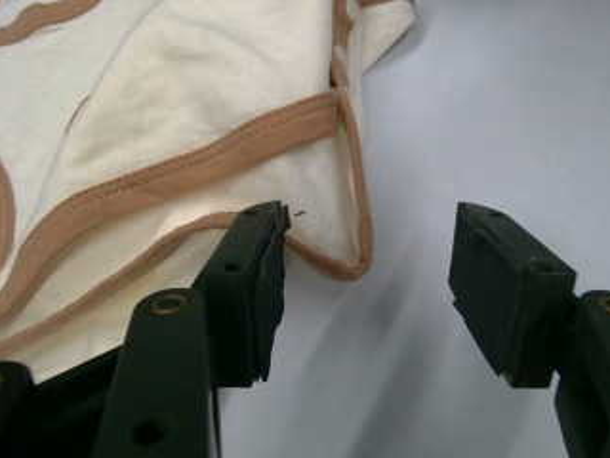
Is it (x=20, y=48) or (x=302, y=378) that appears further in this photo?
(x=20, y=48)

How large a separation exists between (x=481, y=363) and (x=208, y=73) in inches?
4.53

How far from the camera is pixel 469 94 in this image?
0.506ft

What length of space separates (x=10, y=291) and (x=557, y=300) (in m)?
0.139

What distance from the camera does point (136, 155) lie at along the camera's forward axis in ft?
0.400

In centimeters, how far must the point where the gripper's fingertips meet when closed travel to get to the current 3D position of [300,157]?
3.1

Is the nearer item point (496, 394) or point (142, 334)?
point (142, 334)

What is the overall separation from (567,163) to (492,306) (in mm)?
86

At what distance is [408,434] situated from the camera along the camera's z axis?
0.110 m

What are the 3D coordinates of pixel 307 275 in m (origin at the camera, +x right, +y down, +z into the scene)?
(0.001, 0.015, 0.130)

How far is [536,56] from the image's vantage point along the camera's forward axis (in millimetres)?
157

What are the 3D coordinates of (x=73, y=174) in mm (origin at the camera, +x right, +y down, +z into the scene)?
(-65, -15, 122)

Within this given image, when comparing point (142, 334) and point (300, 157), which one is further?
point (300, 157)

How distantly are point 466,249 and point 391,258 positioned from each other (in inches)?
1.71

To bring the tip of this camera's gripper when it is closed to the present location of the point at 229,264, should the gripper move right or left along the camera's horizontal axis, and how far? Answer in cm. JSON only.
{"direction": "left", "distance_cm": 3.3}

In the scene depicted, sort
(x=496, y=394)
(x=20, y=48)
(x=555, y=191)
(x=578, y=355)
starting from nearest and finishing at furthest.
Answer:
(x=578, y=355) < (x=496, y=394) < (x=555, y=191) < (x=20, y=48)

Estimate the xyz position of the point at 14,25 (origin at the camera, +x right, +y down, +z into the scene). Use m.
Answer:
(-0.145, -0.102, 0.219)

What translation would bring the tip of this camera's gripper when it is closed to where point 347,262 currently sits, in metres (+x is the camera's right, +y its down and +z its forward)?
(-0.006, 0.008, 0.019)

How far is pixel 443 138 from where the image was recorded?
0.484ft

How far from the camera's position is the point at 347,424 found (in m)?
0.114

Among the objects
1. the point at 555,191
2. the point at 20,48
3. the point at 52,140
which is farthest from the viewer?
the point at 20,48

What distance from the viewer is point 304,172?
11.7 centimetres

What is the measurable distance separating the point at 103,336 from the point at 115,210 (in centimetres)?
3.7

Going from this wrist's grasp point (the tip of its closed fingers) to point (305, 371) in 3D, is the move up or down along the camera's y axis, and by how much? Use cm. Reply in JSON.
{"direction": "down", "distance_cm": 4.0}

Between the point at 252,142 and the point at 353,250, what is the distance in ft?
0.146

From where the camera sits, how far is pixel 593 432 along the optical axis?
0.059 m

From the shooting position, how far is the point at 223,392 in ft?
0.406
